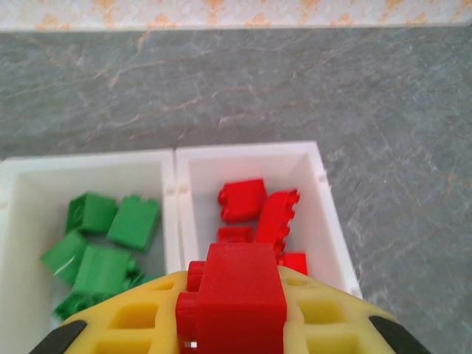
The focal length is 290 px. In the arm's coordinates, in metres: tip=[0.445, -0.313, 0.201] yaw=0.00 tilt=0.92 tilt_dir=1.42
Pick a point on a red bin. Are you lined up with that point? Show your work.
Red bin: pixel (331, 214)
Going straight down, the gripper lands at: (236, 285)
Offset right in the picture ≈ 0.094 m
Offset up in the picture ≈ 0.062 m
Picture right, in the arm's axes = (cos(yaw), sin(yaw)) = (cos(0.00), sin(0.00)) = (1.000, 0.000)
Picture up, in the arm's axes = (-sin(yaw), cos(yaw)) = (0.000, 1.000)
Move = offset right · picture right + offset up · picture up = 0.094 · (1.000, 0.000) + 0.062 · (0.000, 1.000) = (0.094, 0.062) m
Target = tip + move = (0.445, -0.313) + (0.094, 0.062) = (0.539, -0.251) m
Distance to move = √(0.094² + 0.062²) = 0.113 m
Lined up (within 0.02 m)? 0.113 ≥ 0.02, so no
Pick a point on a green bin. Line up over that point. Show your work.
Green bin: pixel (88, 158)
Going straight down, the gripper lands at: (236, 285)
Offset right in the picture ≈ -0.092 m
Offset up in the picture ≈ 0.097 m
Picture right, in the arm's axes = (cos(yaw), sin(yaw)) = (cos(0.00), sin(0.00)) = (1.000, 0.000)
Picture up, in the arm's axes = (-sin(yaw), cos(yaw)) = (0.000, 1.000)
Move = offset right · picture right + offset up · picture up = -0.092 · (1.000, 0.000) + 0.097 · (0.000, 1.000) = (-0.092, 0.097) m
Target = tip + move = (0.445, -0.313) + (-0.092, 0.097) = (0.353, -0.216) m
Distance to move = √((-0.092)² + 0.097²) = 0.134 m
Already lined up (within 0.02 m)? 0.134 ≥ 0.02, so no
